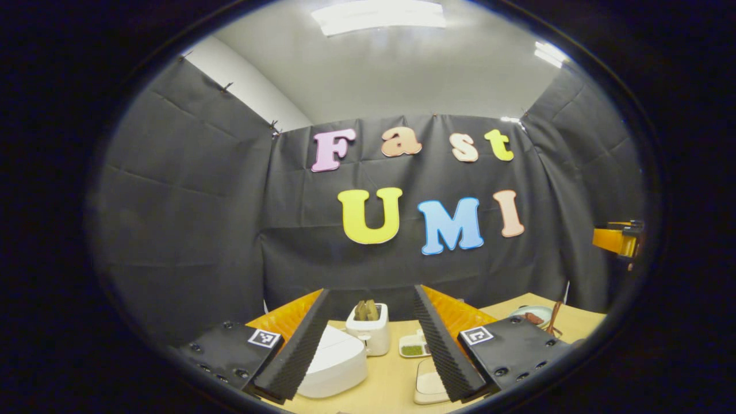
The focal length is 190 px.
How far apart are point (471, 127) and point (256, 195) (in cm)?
131.1

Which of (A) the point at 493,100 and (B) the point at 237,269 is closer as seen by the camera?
(B) the point at 237,269

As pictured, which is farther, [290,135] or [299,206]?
[290,135]

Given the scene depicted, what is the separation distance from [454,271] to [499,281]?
30.0cm

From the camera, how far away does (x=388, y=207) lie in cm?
83.3

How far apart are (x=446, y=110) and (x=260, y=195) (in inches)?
98.05

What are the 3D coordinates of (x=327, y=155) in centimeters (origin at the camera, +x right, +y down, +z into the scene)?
(-23.0, -34.2, 95.4)

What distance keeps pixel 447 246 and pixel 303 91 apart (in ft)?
9.516

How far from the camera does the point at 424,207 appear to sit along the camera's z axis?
809 millimetres

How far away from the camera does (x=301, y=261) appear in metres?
0.804

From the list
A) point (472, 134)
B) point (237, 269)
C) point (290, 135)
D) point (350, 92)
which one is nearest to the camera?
point (237, 269)

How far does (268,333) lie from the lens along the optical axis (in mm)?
63

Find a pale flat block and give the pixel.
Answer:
(429, 384)

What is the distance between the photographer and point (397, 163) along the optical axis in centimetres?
88.6

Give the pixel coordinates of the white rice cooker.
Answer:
(333, 362)

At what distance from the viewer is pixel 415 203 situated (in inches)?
32.55

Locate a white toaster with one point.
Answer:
(369, 330)

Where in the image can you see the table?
(391, 374)

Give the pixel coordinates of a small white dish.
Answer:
(414, 347)

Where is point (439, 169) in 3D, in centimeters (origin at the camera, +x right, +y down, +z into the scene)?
(34.7, -22.5, 84.0)

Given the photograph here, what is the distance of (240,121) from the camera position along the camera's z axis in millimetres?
721

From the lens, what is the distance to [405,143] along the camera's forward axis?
0.916 meters
